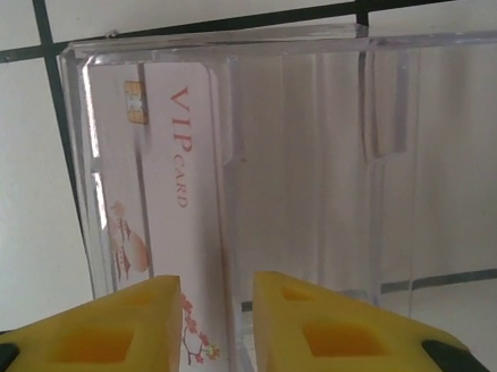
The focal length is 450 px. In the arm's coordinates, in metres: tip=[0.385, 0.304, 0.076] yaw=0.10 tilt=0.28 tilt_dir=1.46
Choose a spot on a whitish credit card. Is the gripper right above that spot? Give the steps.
Whitish credit card: at (161, 183)
Where the gripper would land: (212, 258)
Offset right in the image ≈ -0.012 m
Offset up in the image ≈ 0.016 m
Image right, in the arm's axes = (cos(yaw), sin(yaw)) = (cos(0.10), sin(0.10)) = (0.995, 0.100)
Image up, in the arm's axes = (-sin(yaw), cos(yaw)) = (-0.100, 0.995)
Move = offset right × image right + offset up × image up = -0.012 × (0.995, 0.100) + 0.016 × (-0.100, 0.995) = (-0.014, 0.015) m
Target = tip + move = (0.385, 0.304) + (-0.014, 0.015) = (0.371, 0.319) m
Length of the move = √((-0.014)² + 0.015²) = 0.021 m
Lined up (within 0.02 m)? 0.021 ≥ 0.02, so no
